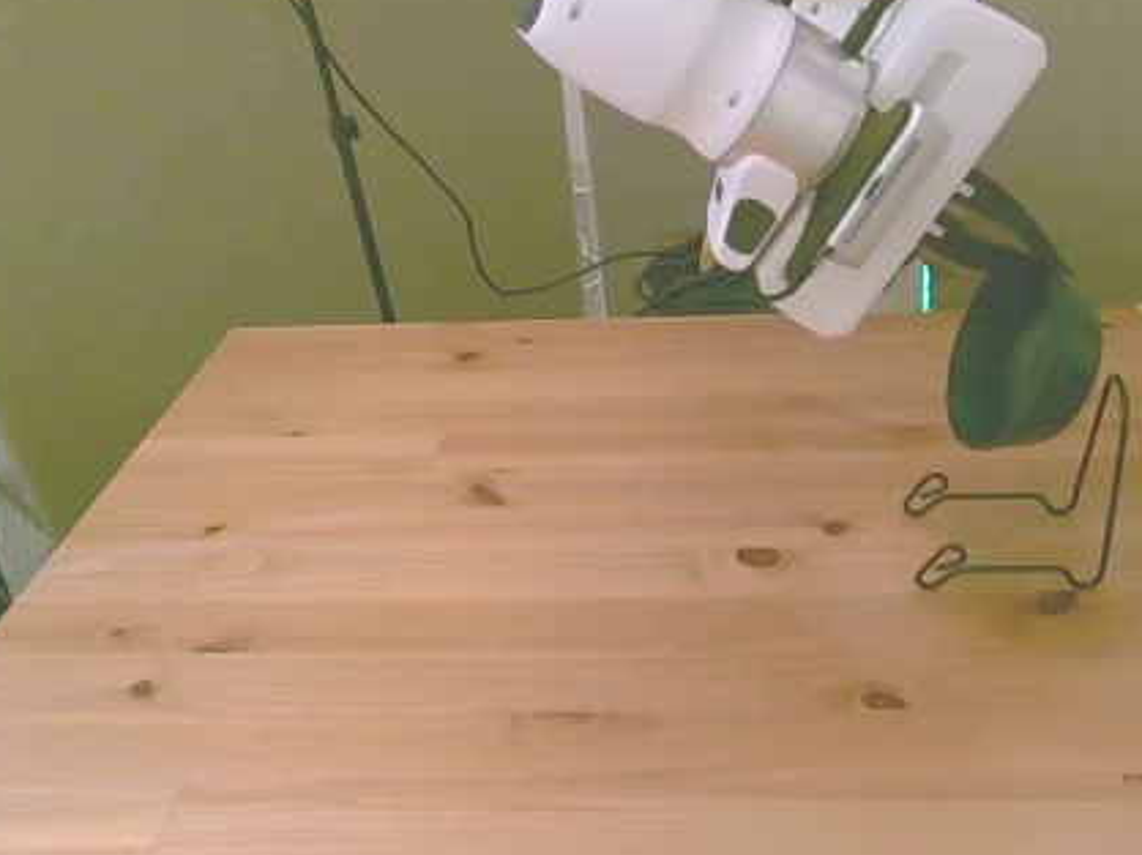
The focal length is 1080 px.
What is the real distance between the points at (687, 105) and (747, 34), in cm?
4.4
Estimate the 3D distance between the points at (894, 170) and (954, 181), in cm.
3.5
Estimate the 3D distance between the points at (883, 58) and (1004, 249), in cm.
13.6
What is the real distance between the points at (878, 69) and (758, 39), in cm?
6.9
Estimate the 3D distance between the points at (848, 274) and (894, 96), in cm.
10.2
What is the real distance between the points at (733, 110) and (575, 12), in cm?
8.9
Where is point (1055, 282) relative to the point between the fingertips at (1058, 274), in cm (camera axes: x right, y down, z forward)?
-0.5, 0.6, -1.0
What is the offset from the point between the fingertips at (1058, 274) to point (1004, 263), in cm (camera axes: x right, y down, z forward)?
-3.8, -0.4, -1.9
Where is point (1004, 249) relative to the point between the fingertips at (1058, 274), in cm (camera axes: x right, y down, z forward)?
-3.9, -1.1, -2.3
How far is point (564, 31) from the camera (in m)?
0.509
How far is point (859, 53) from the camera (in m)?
0.556
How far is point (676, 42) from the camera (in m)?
0.510
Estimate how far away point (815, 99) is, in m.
0.532
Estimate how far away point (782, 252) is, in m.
0.592
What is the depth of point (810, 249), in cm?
60.2
